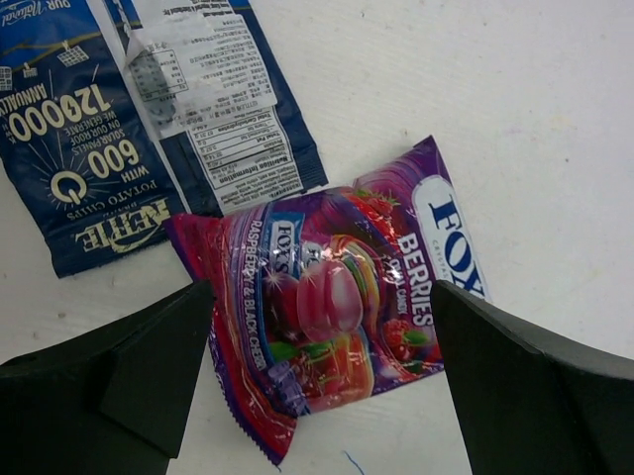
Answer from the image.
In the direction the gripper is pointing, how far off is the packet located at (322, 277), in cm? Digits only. 2.3
